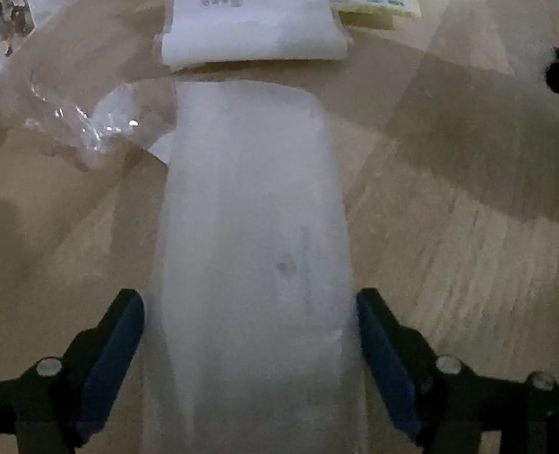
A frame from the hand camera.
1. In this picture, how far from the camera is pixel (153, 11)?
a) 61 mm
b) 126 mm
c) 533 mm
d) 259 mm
d)
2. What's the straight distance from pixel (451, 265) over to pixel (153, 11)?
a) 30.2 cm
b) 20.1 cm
a)
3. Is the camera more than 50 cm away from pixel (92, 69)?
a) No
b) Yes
a)
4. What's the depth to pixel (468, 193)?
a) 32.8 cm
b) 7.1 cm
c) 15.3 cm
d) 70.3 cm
c)
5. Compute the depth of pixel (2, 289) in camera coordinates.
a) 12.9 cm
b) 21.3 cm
a)
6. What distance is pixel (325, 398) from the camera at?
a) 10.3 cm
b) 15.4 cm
a)
